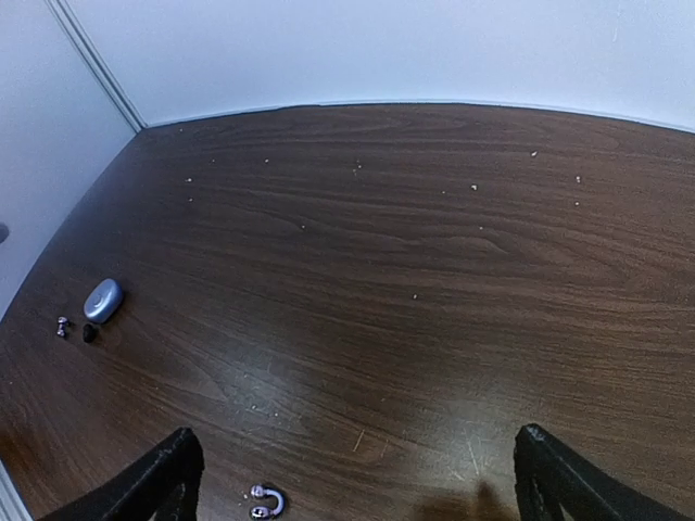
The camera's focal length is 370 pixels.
the spot at pixel x=603, y=410 observed depth ... 8.0 in.
depth to the spot at pixel x=349, y=110 ... 20.1 in.
viewer distance to the spot at pixel x=283, y=405 ... 10.8 in.
